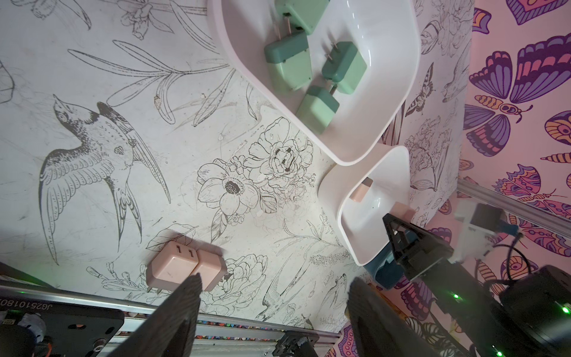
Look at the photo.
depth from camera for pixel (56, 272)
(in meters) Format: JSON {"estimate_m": 0.197}
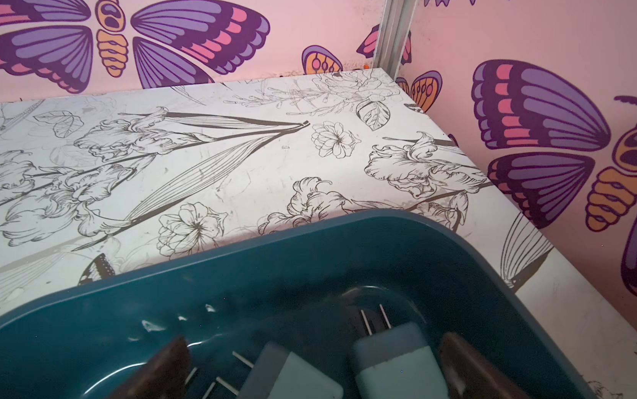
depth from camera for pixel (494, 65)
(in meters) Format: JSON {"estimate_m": 0.304}
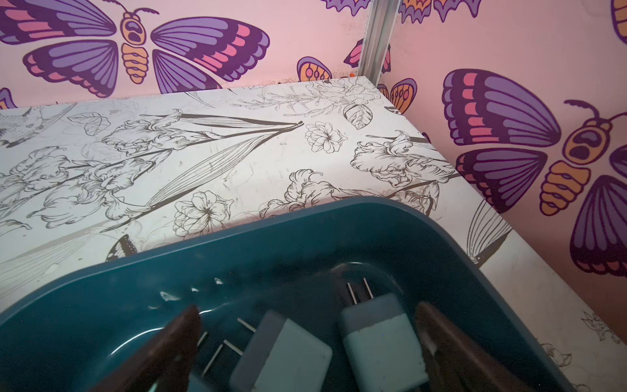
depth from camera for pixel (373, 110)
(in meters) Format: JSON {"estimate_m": 0.370}
